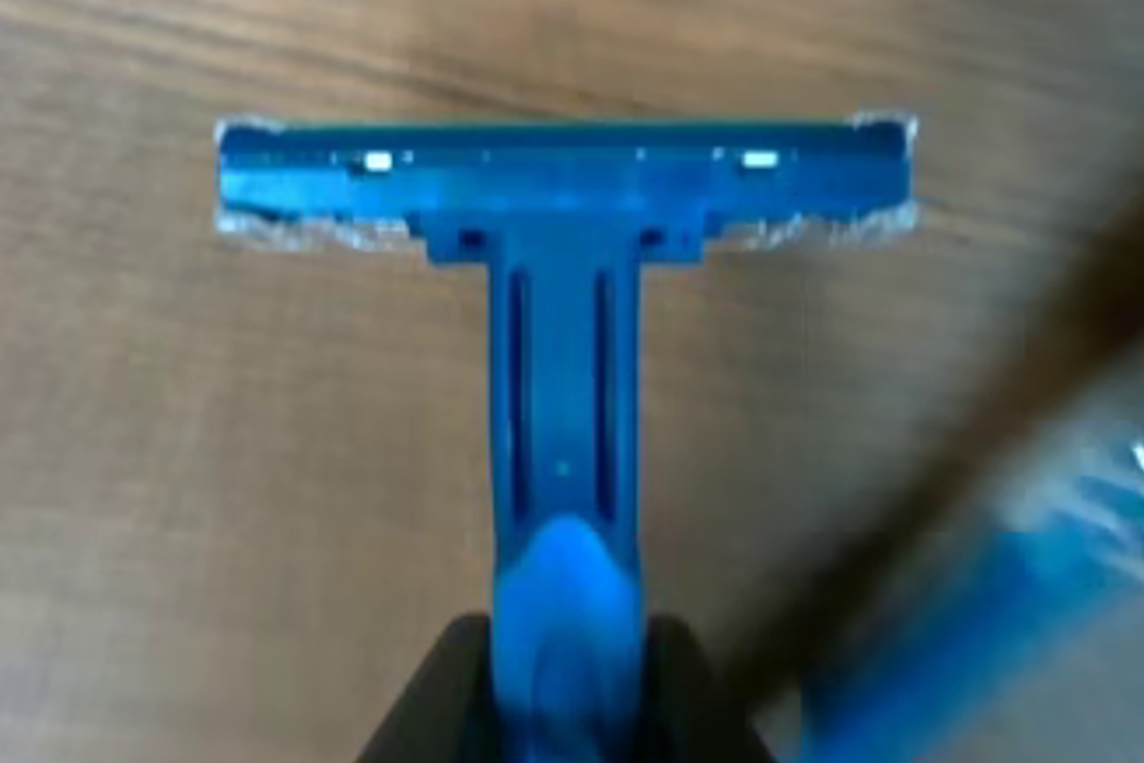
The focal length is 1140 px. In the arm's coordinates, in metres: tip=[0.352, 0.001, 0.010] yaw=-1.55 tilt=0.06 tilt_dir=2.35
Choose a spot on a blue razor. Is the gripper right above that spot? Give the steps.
Blue razor: at (565, 197)
Spot straight below the gripper: (570, 670)
Gap right in the image ≈ 0.000 m
Gap up in the image ≈ 0.045 m
Image right, in the arm's axes = (cos(yaw), sin(yaw)) = (cos(-1.55), sin(-1.55)) = (0.021, -1.000)
Image up, in the arm's axes = (-sin(yaw), cos(yaw)) = (1.000, 0.021)
Move = gap right × image right + gap up × image up = 0.000 × (0.021, -1.000) + 0.045 × (1.000, 0.021) = (0.045, 0.001) m
Goal = tip + move = (0.352, 0.001) + (0.045, 0.001) = (0.397, 0.002) m
Length of the move = √(0.045² + 0.001²) = 0.045 m
Lined up (within 0.02 m)? 0.045 ≥ 0.02, so no
